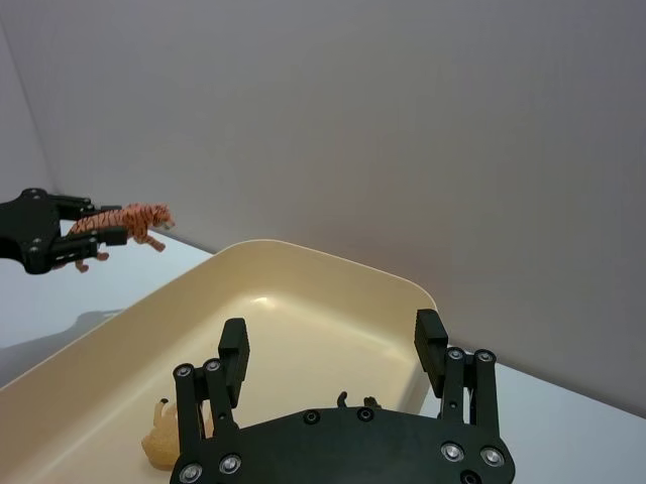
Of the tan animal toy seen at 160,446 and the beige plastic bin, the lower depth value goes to the tan animal toy.
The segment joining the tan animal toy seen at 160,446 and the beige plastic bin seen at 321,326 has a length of twenty centimetres.
